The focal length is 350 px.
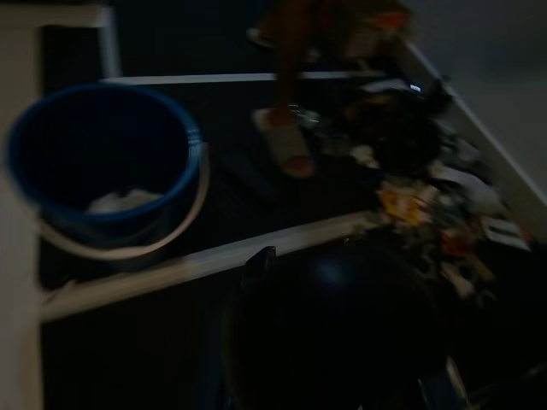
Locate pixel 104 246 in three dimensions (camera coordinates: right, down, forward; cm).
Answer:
(-24.9, 6.5, 50.6)

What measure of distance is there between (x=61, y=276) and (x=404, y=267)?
720mm

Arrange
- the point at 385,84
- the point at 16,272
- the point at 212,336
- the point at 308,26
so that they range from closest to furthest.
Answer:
the point at 212,336 < the point at 16,272 < the point at 308,26 < the point at 385,84

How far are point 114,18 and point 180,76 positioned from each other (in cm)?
32.0

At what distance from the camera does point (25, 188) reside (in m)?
0.45

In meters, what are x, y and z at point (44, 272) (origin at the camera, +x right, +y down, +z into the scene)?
(-0.430, 0.131, 0.643)

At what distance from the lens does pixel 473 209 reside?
3.090 ft

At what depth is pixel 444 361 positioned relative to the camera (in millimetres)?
78

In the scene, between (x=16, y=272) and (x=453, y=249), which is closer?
(x=16, y=272)

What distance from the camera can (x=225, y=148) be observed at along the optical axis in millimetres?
919

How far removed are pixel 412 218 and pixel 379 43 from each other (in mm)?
729

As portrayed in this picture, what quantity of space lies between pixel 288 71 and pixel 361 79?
0.45 metres

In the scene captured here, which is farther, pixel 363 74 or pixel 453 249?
pixel 363 74

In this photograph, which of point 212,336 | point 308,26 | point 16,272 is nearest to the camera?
point 212,336

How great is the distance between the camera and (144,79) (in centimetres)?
98.3

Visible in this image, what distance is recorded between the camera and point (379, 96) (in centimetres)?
101.5

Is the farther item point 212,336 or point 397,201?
point 397,201

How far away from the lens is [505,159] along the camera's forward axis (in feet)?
3.23

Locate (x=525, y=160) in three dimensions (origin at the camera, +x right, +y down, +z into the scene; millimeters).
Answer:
(707, -119, 952)

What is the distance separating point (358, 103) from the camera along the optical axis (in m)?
1.00

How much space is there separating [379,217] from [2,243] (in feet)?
2.71

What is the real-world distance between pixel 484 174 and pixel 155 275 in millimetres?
963

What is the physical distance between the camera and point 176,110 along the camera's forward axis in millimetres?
553
